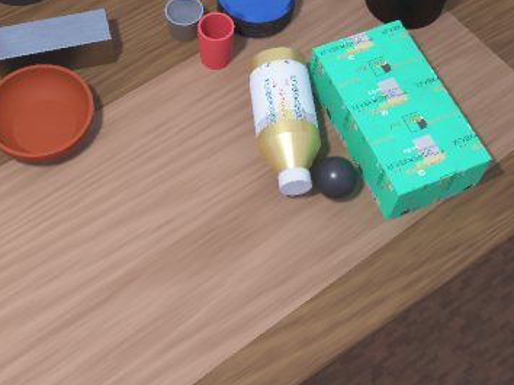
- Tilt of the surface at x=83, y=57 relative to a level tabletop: 90°
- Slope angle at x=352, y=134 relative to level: 90°
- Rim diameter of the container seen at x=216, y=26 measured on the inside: 0.032 m
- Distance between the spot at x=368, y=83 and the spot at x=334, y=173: 0.098 m
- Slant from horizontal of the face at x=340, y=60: 0°
